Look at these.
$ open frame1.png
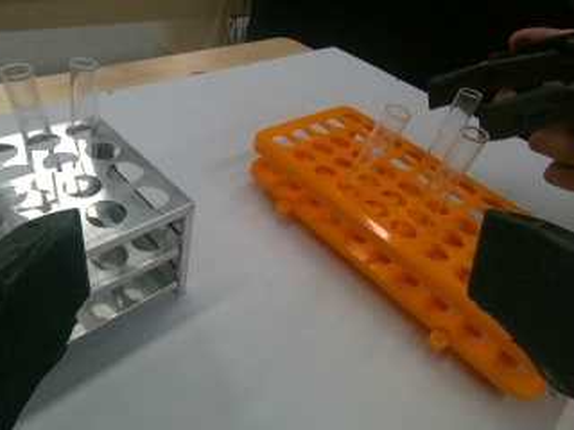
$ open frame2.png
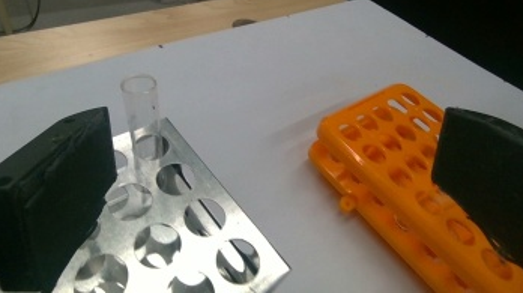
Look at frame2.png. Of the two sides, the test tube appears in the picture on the left.
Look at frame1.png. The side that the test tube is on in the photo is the left.
